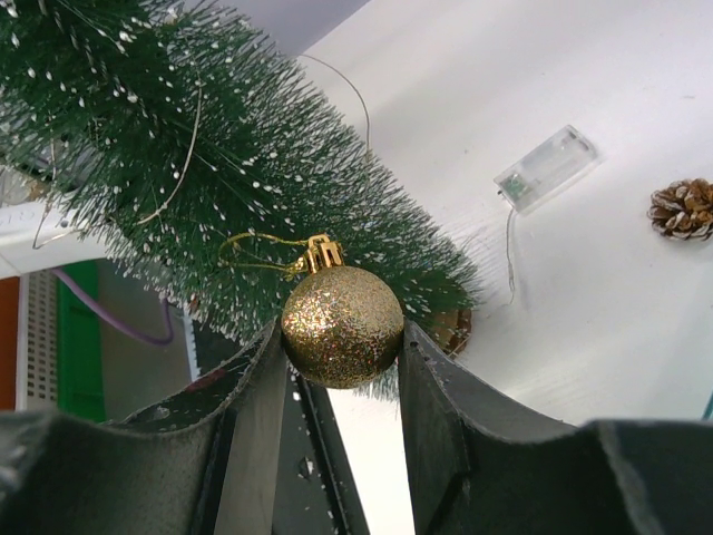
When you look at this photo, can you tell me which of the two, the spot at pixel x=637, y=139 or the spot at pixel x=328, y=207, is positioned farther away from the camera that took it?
The farther one is the spot at pixel x=637, y=139.
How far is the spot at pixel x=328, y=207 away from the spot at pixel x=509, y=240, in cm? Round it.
Best guess: 26 centimetres.
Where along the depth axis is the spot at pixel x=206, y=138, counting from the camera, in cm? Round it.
Around 13 centimetres.
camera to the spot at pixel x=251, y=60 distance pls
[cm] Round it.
Approximately 14 centimetres.
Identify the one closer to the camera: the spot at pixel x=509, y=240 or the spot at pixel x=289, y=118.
The spot at pixel x=289, y=118 is closer to the camera.
